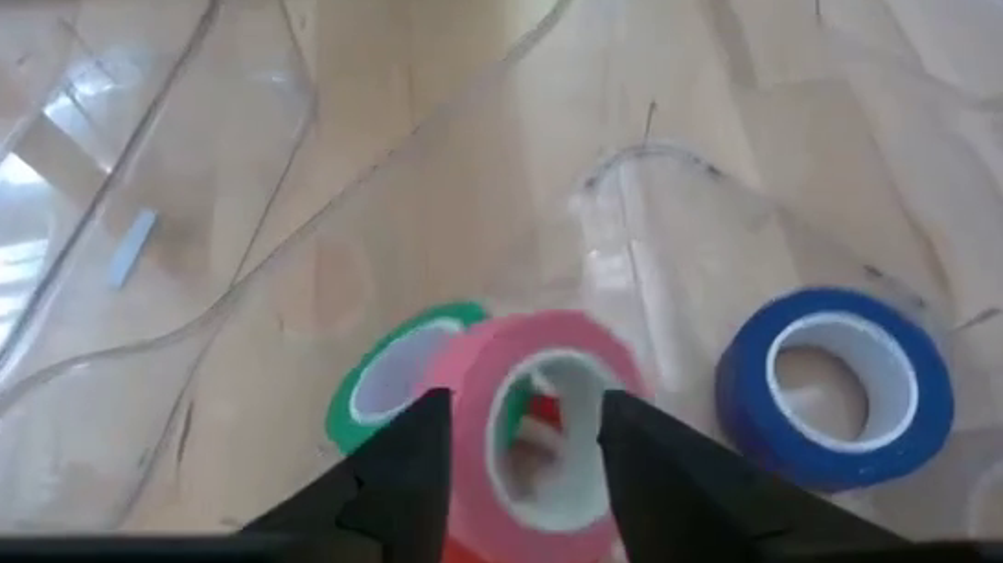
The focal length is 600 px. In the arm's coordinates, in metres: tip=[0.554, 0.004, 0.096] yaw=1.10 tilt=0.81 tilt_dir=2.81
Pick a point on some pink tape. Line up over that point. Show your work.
Pink tape: pixel (545, 534)
Spot straight below the gripper: (549, 501)
Error right in the picture: about 0.001 m
Error up in the picture: about -0.017 m
Picture right, in the arm's axes = (cos(yaw), sin(yaw)) = (cos(1.10), sin(1.10)) = (0.454, 0.891)
Picture up, in the arm's axes = (-sin(yaw), cos(yaw)) = (-0.891, 0.454)
Move = error right * picture right + error up * picture up = 0.001 * (0.454, 0.891) + (-0.017) * (-0.891, 0.454) = (0.016, -0.007) m
New position = tip + move = (0.554, 0.004) + (0.016, -0.007) = (0.570, -0.003) m
Length of the move = sqrt(0.016^2 + (-0.007)^2) = 0.017 m
Lined up before the move (within 0.02 m)? 0.017 < 0.02, so yes
